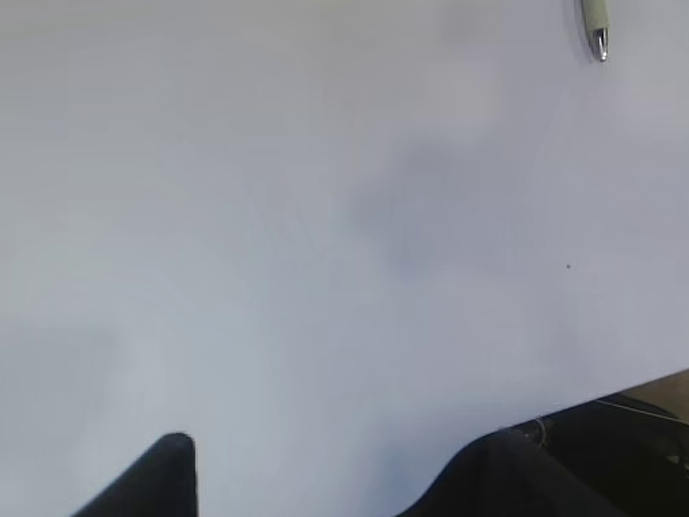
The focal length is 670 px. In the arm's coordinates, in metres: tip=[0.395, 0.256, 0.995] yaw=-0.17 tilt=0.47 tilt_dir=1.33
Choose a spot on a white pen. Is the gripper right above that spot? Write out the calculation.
White pen: at (597, 48)
Going straight down, the gripper lands at: (318, 409)
Offset right in the image ≈ 0.148 m
Offset up in the image ≈ 0.195 m
Image right, in the arm's axes = (cos(yaw), sin(yaw)) = (cos(-0.17), sin(-0.17)) = (0.986, -0.169)
Image up, in the arm's axes = (-sin(yaw), cos(yaw)) = (0.169, 0.986)
Move = offset right * image right + offset up * image up = 0.148 * (0.986, -0.169) + 0.195 * (0.169, 0.986) = (0.179, 0.167) m
New position = tip + move = (0.395, 0.256) + (0.179, 0.167) = (0.574, 0.423) m
Length of the move = sqrt(0.179^2 + 0.167^2) = 0.245 m
Lined up (within 0.02 m)? 0.245 >= 0.02, so no
